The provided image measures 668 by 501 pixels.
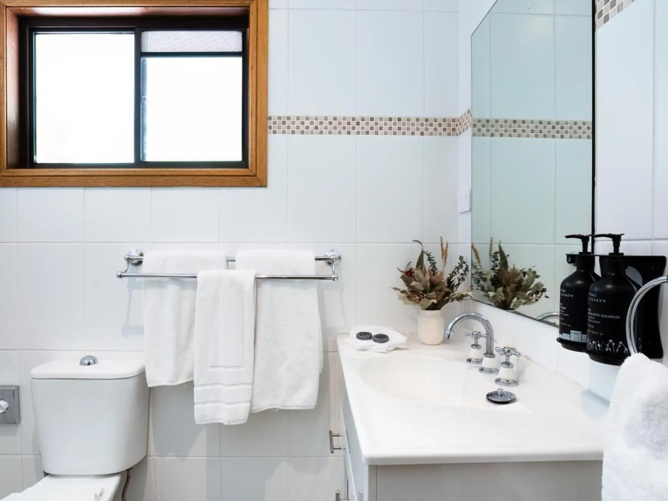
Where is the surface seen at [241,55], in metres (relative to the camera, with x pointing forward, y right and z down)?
(1.67, -0.37, -0.77)

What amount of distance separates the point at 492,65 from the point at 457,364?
0.90 m

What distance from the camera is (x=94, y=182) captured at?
4.95 feet

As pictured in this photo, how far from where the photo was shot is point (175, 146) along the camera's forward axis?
165 cm

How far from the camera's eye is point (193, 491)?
4.95 feet

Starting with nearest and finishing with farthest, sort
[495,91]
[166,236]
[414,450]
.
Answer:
[414,450] → [495,91] → [166,236]

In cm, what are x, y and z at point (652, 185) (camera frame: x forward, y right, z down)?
(71, 53, -11)

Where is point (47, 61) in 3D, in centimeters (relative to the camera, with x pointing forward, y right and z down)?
(166, -114, -75)

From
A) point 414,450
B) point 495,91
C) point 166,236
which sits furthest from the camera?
point 166,236

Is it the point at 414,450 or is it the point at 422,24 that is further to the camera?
the point at 422,24

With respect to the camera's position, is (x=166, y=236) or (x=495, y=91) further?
(x=166, y=236)

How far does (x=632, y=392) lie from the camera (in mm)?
557

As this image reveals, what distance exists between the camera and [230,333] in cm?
137

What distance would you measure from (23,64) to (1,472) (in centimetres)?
156

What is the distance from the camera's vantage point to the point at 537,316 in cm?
105

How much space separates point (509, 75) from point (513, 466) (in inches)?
39.8

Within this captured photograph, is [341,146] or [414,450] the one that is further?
[341,146]

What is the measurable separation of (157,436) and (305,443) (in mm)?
548

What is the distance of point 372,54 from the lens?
61.2 inches

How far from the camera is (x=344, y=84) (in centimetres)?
155

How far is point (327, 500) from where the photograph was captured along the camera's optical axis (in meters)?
1.53

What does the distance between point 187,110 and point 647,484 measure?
5.66 ft

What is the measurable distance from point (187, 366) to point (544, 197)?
1.21 m
